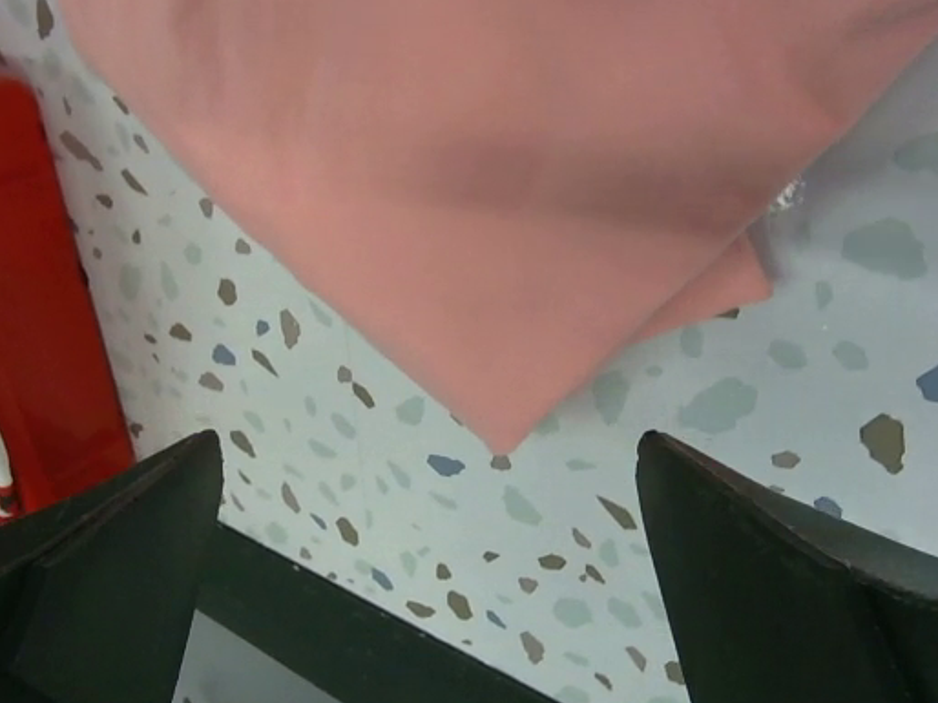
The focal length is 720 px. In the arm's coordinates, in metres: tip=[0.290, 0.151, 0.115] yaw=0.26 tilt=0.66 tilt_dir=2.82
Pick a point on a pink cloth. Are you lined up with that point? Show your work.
Pink cloth: pixel (499, 126)
Spot straight below the gripper: (584, 303)
Gap right in the image ≈ -0.030 m
Gap up in the image ≈ 0.046 m
Image right, in the arm's axes = (cos(yaw), sin(yaw)) = (cos(0.26), sin(0.26)) = (0.966, 0.257)
Image up, in the arm's axes = (-sin(yaw), cos(yaw)) = (-0.257, 0.966)
Move = gap right × image right + gap up × image up = -0.030 × (0.966, 0.257) + 0.046 × (-0.257, 0.966) = (-0.041, 0.037) m
Target = tip + move = (0.290, 0.151) + (-0.041, 0.037) = (0.249, 0.188) m
Distance to move = √((-0.041)² + 0.037²) = 0.055 m
Lined up (within 0.02 m)? 0.055 ≥ 0.02, so no
